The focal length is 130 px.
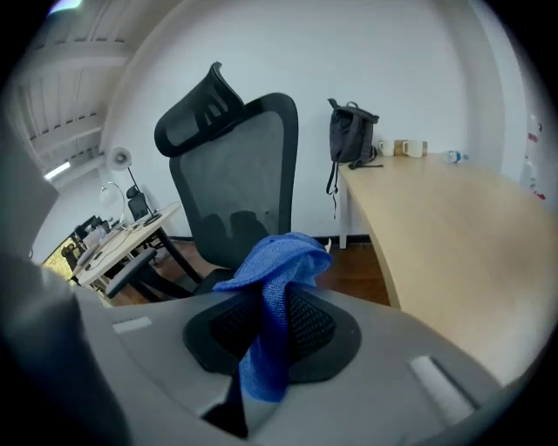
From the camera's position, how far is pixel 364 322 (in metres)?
0.044

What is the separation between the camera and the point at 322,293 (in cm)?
8.0

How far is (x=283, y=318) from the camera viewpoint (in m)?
0.092

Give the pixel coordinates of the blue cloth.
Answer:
[275,260]

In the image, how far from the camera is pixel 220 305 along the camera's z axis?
6.2cm

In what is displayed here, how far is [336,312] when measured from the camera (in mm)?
57

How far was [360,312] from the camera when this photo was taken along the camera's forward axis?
0.052m

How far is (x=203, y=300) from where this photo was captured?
6.4 centimetres
